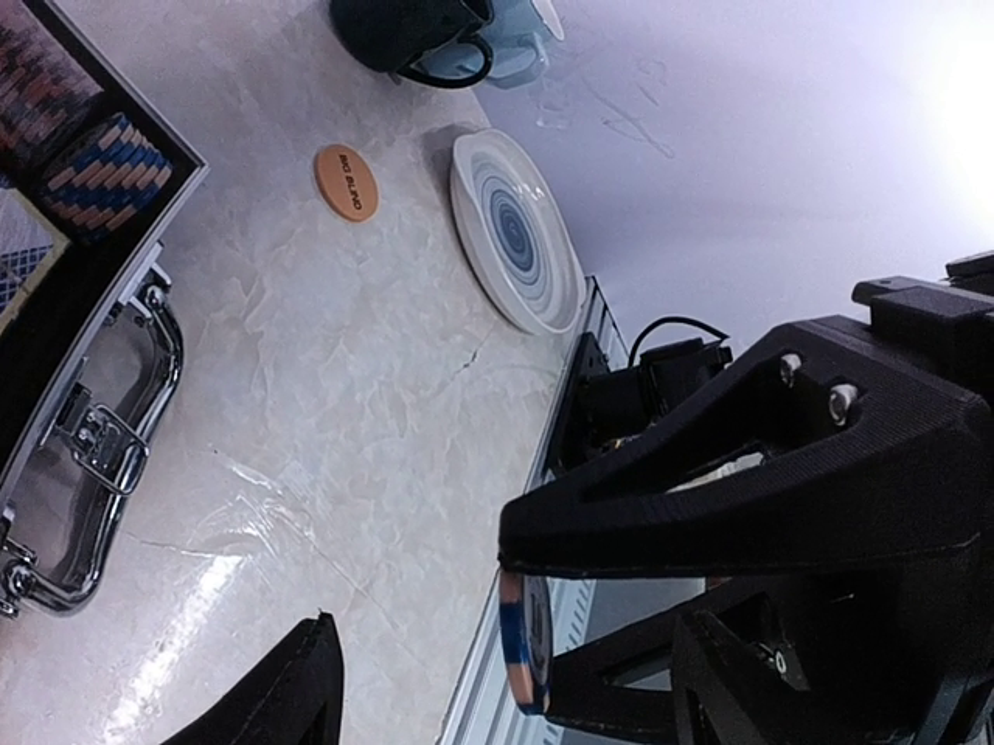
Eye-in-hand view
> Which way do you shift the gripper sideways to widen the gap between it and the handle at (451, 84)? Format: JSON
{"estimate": "right"}
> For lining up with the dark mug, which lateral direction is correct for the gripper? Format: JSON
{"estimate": "left"}
